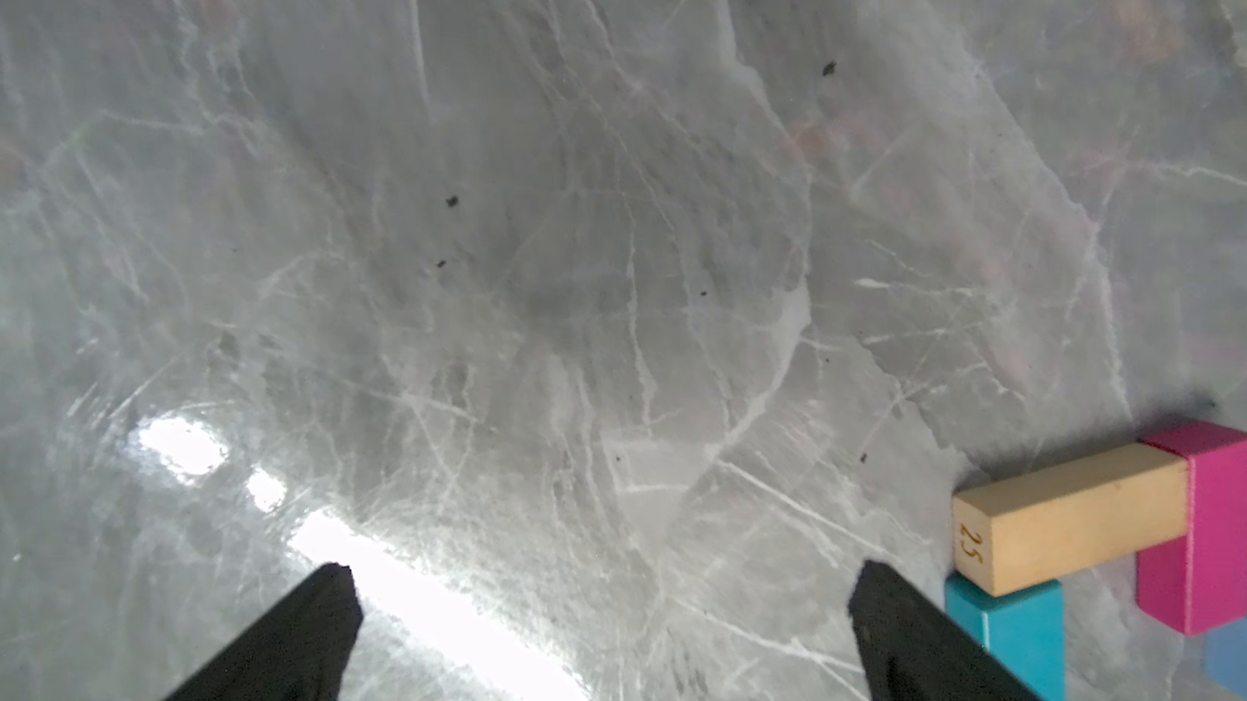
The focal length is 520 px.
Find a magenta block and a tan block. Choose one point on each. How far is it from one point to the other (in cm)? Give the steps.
Magenta block: pixel (1193, 574), depth ≈ 17.0 cm
Tan block: pixel (1049, 522), depth ≈ 15.6 cm
Difference in the image plane ≈ 6.3 cm
Depth difference = 17.0 - 15.6 = 1.4 cm
Total distance = √(difference in the image plane² + depth difference²) = √(6.3² + 1.4²) = 6.5 cm
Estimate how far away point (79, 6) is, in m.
0.106
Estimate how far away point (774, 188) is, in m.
0.141
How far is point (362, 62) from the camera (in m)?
0.118
